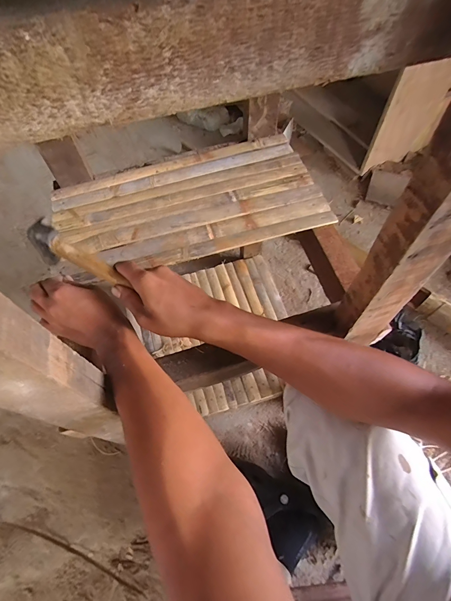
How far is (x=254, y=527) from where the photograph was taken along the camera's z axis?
20.4cm

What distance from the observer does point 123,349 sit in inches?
13.65

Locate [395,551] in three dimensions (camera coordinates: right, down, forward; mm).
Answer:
(188, 278, 347)

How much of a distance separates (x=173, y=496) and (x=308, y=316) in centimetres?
28.1

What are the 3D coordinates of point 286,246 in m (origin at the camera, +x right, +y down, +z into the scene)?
(0.193, -0.172, 0.989)

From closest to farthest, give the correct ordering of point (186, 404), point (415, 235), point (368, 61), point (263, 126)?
point (368, 61) → point (415, 235) → point (186, 404) → point (263, 126)

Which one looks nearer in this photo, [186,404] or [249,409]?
[186,404]

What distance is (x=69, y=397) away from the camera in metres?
0.273

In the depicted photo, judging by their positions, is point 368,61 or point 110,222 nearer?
point 368,61

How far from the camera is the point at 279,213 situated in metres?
0.510

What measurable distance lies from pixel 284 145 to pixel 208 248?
0.274 meters

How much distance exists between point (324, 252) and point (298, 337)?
19.4 cm

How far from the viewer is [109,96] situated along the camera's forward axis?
13.1 cm

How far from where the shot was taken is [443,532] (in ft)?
1.123

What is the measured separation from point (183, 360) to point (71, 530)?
0.555m

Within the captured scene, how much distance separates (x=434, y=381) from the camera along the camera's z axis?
31.1 centimetres

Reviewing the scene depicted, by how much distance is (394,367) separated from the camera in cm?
32.4

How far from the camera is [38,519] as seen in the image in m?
0.667

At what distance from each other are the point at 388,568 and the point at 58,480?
0.669m

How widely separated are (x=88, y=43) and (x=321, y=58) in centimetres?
10.0

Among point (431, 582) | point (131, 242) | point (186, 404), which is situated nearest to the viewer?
point (186, 404)

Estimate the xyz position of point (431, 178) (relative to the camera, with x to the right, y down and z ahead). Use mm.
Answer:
(138, -82, 209)

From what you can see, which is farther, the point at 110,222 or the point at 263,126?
the point at 263,126
